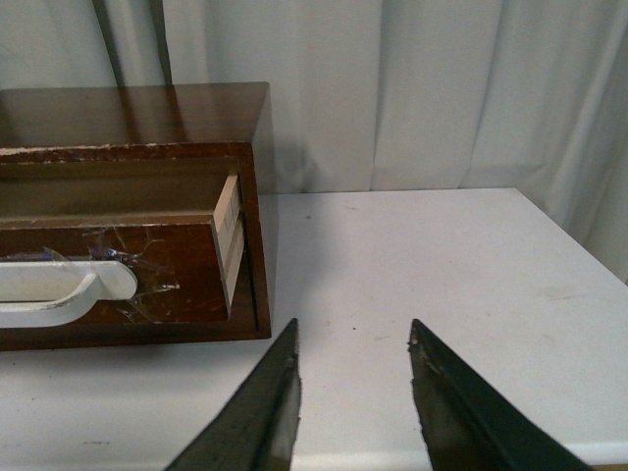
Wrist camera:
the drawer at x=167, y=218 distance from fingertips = 6.5 inches.
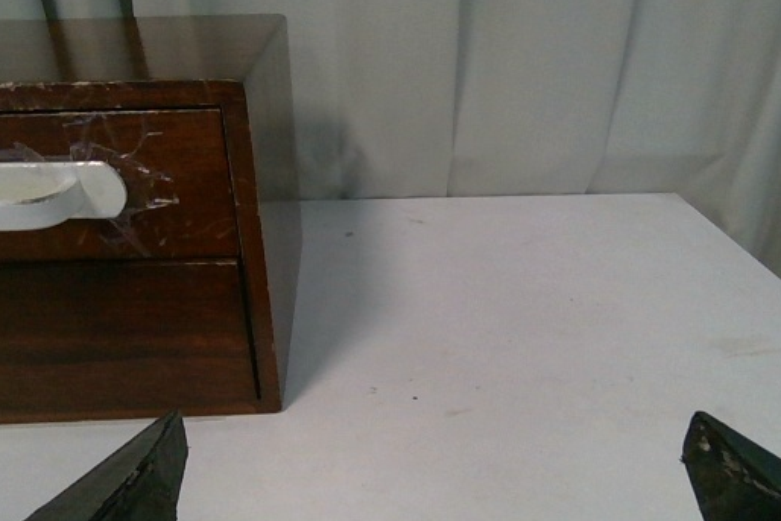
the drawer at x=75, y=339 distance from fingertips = 12.2 inches.
